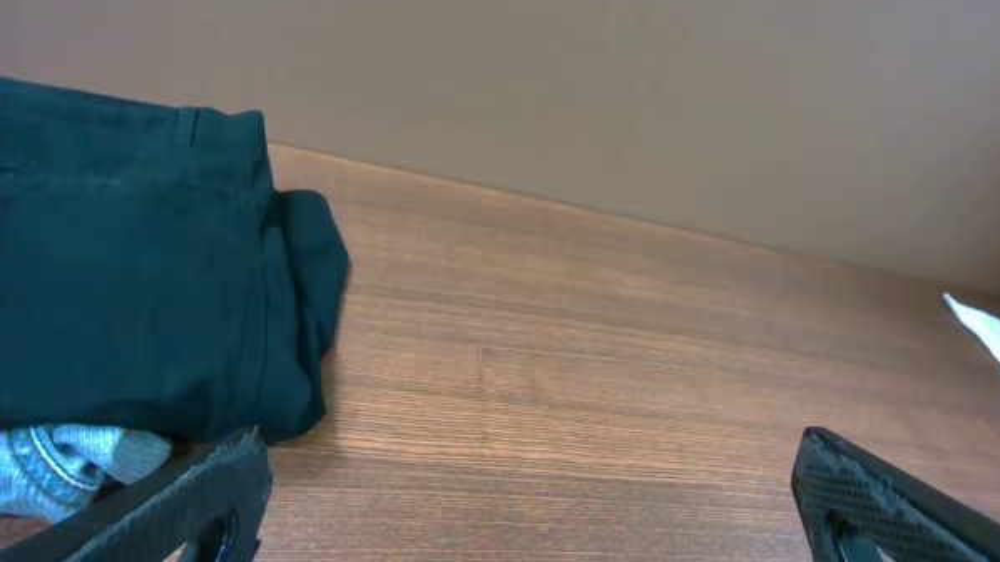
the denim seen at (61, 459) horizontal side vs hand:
left
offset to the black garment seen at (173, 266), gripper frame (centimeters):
left: 17.5, down: 4.4, forward: 16.2
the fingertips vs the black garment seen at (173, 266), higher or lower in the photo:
lower
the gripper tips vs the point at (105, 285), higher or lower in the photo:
lower
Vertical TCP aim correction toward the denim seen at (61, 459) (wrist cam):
down
